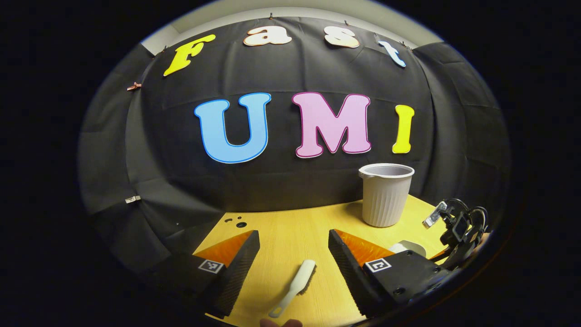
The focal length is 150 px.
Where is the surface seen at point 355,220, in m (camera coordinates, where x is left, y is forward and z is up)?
(-0.312, 0.605, -0.293)

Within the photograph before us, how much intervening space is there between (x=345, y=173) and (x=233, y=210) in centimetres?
62.2

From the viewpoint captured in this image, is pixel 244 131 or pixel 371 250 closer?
pixel 371 250

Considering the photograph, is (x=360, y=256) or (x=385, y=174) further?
(x=385, y=174)

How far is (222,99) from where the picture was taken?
503 mm

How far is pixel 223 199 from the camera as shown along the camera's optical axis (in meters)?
0.677

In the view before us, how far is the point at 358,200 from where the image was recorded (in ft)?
2.466

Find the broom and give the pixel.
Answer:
(296, 286)

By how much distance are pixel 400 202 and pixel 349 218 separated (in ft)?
0.886

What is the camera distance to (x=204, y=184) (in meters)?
0.632

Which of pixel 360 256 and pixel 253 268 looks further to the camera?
pixel 253 268

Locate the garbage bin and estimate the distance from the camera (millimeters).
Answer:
(385, 194), 452 millimeters

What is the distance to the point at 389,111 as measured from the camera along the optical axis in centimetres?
57.3

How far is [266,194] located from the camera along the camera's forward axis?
2.255ft

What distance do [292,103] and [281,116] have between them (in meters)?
0.078

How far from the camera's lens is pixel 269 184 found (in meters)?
0.666

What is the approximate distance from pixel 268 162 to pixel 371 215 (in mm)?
527

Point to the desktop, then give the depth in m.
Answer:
(281,231), 0.587 m

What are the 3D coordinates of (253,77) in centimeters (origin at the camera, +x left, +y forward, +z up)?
(15.5, 49.0, 42.5)

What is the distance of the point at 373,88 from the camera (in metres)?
0.532
